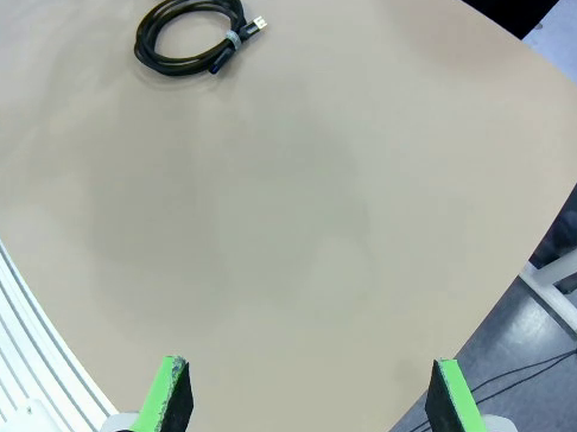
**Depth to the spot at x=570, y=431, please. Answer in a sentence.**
The depth is 105.1 cm.

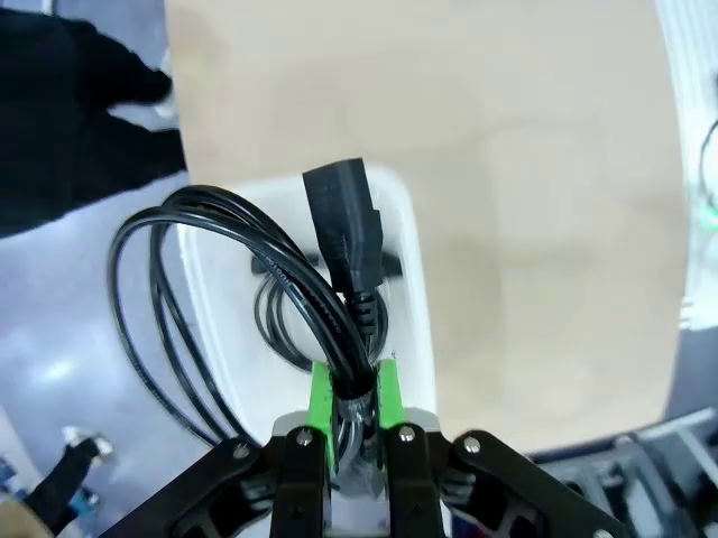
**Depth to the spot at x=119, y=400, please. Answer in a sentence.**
The depth is 177.2 cm.

